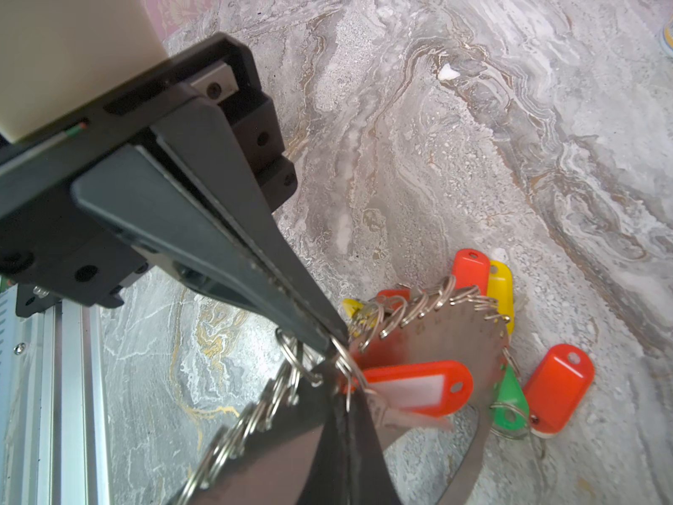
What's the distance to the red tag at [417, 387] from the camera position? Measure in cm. ~9.5 centimeters
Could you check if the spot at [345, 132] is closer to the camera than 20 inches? yes
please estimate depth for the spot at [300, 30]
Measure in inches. ~14.1 inches
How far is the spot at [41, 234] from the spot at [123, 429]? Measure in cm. ~20.7 centimeters
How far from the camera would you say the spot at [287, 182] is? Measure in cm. ~15.0 centimeters
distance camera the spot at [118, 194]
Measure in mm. ~78 millimeters
